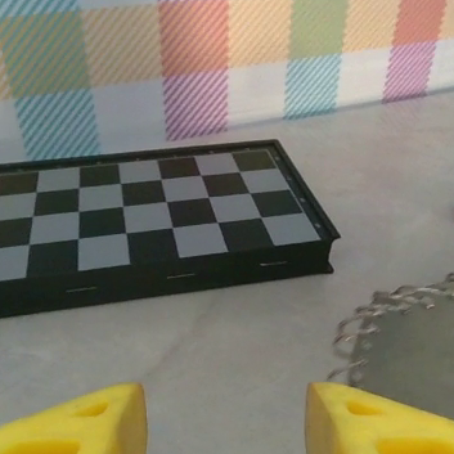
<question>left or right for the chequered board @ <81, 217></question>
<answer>left</answer>
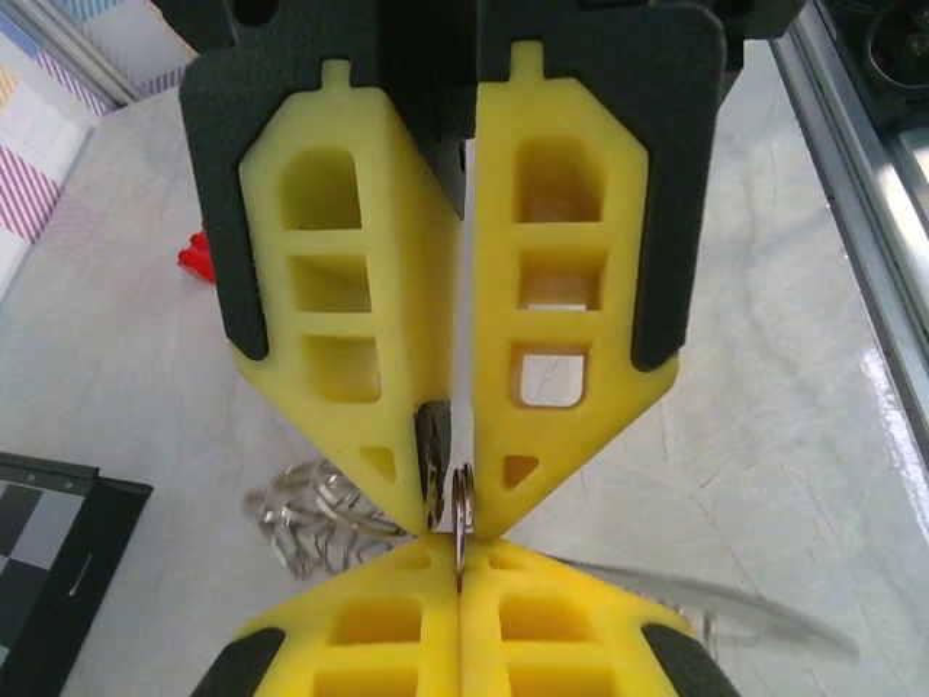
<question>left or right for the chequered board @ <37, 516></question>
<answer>left</answer>
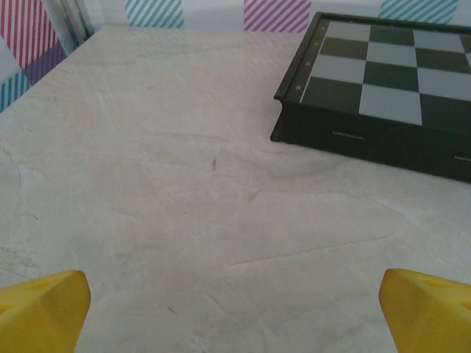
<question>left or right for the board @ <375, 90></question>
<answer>right</answer>
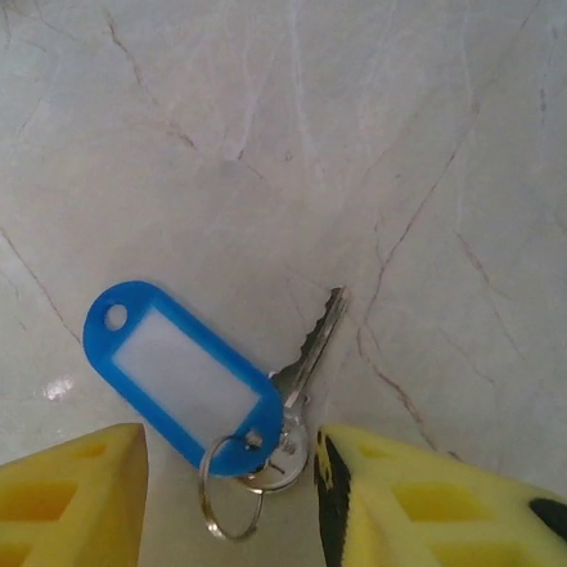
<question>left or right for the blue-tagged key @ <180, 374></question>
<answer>left</answer>
